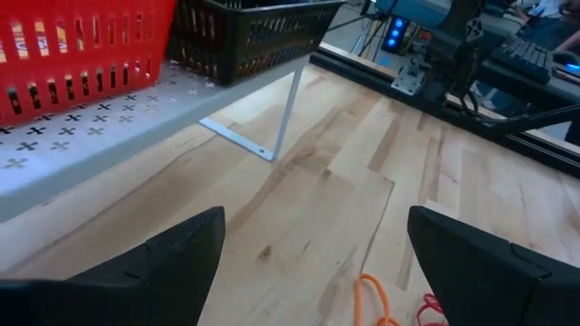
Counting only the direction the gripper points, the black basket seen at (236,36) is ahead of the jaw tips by 9.1 cm.
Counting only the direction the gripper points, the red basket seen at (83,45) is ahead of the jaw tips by 4.6 cm.
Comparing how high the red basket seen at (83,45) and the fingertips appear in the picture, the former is higher.
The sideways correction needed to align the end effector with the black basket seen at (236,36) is 4.3 cm to the left.
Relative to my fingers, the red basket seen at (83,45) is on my left.
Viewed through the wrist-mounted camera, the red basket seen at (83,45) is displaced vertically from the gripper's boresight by 6.2 cm up.
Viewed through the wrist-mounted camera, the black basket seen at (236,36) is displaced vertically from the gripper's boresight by 6.8 cm up.
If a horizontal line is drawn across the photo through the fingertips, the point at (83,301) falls below it.
